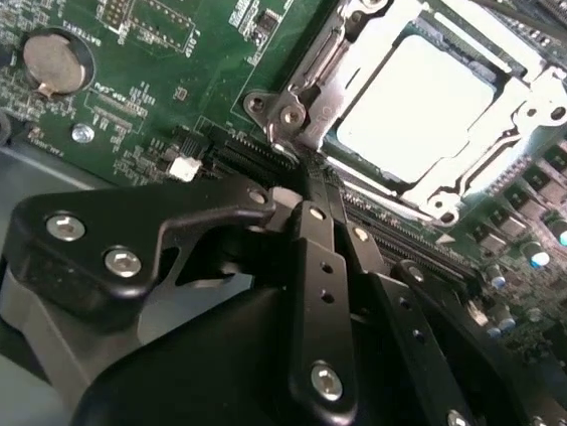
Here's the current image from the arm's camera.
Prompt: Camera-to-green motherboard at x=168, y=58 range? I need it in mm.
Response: 137 mm

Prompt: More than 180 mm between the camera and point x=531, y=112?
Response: No

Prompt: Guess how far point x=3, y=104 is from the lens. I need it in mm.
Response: 150 mm

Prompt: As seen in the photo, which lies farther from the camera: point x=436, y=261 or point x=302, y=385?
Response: Point x=436, y=261

